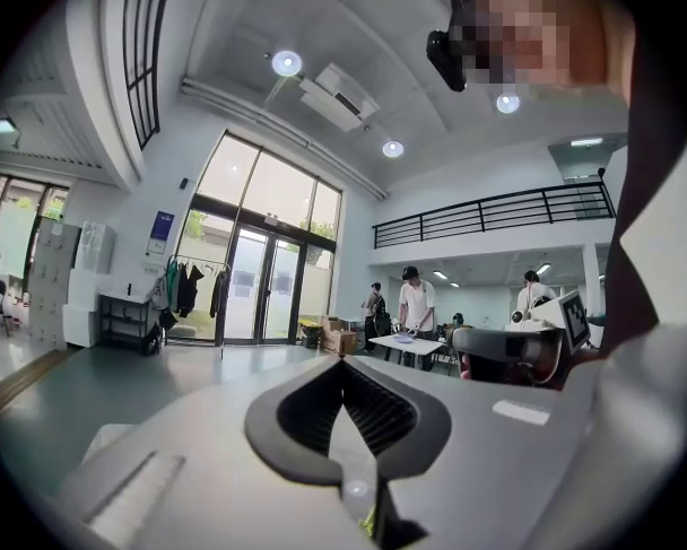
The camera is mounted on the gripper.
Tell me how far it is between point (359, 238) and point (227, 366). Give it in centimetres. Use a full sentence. distance from point (359, 238) to point (227, 366) is roughly 419.6 centimetres
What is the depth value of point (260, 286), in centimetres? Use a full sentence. From the viewpoint of this photo, point (260, 286) is 316.9 centimetres away.
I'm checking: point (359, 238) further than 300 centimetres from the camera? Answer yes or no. yes
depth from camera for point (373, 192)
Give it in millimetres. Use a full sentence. The z-distance from the camera to point (373, 192) is 4925 millimetres.
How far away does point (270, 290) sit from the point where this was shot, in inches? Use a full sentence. The range from the camera to point (270, 290) is 130.2 inches.
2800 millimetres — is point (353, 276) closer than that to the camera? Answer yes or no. no
